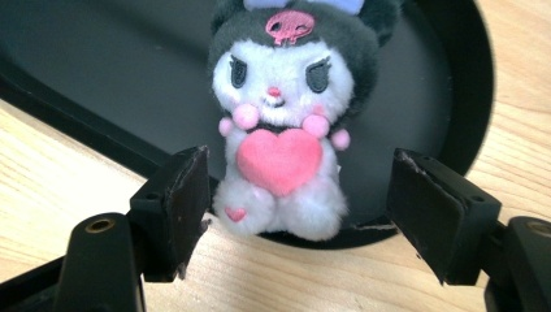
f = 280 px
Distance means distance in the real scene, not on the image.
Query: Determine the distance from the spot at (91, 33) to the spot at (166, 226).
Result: 145mm
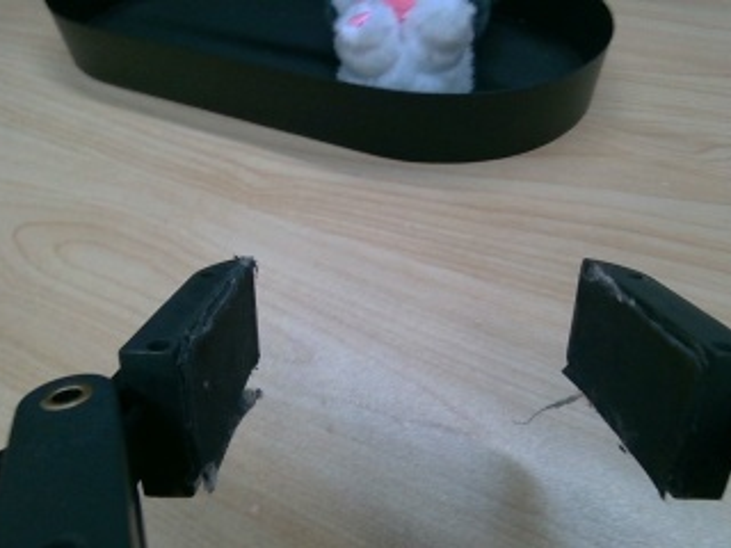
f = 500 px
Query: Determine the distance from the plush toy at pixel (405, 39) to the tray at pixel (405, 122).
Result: 28mm
